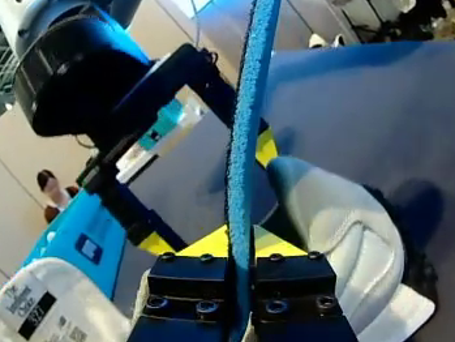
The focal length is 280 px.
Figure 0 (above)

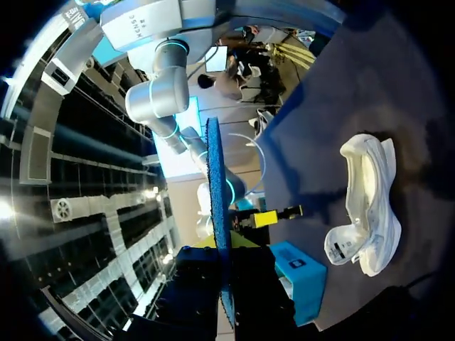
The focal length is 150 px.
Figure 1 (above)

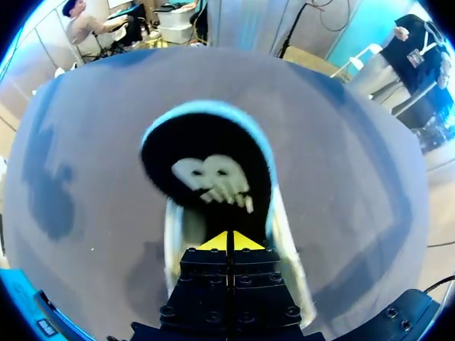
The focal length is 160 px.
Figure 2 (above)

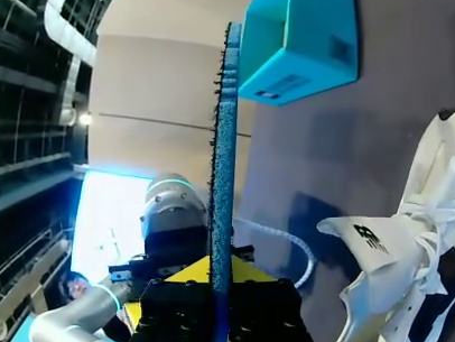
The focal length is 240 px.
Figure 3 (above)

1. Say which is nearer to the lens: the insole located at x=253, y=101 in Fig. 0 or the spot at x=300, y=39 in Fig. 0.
The insole located at x=253, y=101 in Fig. 0.
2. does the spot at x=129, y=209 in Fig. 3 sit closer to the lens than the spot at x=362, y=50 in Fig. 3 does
No.
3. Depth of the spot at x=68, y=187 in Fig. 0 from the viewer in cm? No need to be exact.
208 centimeters.
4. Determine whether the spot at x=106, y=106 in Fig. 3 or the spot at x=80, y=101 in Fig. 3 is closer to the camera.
The spot at x=106, y=106 in Fig. 3.
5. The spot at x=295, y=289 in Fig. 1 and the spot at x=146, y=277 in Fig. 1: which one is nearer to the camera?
The spot at x=295, y=289 in Fig. 1.
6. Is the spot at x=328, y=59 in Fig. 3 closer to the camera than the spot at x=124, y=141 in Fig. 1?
Yes.
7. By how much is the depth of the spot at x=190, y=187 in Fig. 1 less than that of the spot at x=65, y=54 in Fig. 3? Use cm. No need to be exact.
229 centimeters.
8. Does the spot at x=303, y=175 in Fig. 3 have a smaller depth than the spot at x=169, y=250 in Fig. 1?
Yes.
